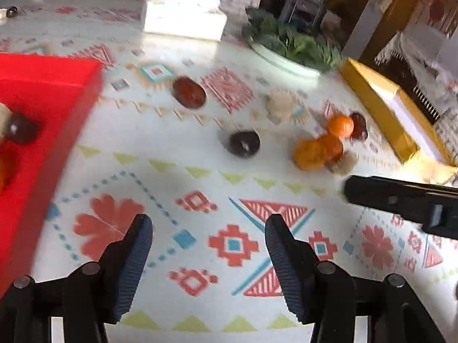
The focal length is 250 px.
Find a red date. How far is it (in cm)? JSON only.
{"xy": [189, 92], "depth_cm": 24.9}
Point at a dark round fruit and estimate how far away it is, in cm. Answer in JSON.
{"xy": [22, 129], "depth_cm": 15.8}
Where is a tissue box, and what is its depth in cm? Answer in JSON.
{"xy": [184, 11], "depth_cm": 36.0}
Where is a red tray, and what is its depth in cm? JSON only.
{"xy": [56, 72], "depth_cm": 22.1}
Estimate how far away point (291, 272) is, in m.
0.077
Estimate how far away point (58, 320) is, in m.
0.103
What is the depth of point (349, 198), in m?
0.140
